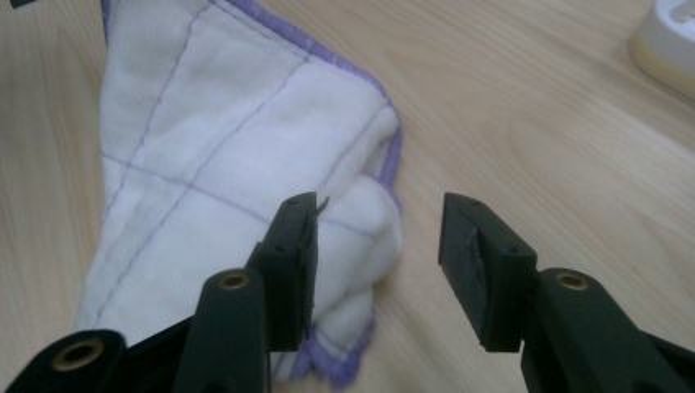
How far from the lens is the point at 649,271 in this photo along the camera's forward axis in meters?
0.142

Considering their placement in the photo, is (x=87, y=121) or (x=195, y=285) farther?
(x=87, y=121)

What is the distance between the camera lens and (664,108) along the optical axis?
0.604 feet

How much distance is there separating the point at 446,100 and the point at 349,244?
123 mm

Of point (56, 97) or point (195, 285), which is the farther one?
point (56, 97)

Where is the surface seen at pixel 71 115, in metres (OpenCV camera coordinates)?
(-0.165, -0.050, 0.212)

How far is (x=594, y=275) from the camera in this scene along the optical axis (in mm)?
143

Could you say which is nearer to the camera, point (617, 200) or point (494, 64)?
point (617, 200)

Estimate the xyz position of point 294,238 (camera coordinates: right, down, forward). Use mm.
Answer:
(-11, 9, 77)

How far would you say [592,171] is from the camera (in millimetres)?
168

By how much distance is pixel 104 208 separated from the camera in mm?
161

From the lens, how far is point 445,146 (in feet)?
0.600

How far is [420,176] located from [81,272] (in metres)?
0.163

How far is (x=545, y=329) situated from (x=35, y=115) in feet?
0.918

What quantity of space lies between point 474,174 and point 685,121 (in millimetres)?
113

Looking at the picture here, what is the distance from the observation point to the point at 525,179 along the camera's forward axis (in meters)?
0.169

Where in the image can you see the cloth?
[204, 164]

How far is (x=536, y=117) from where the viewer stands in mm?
188
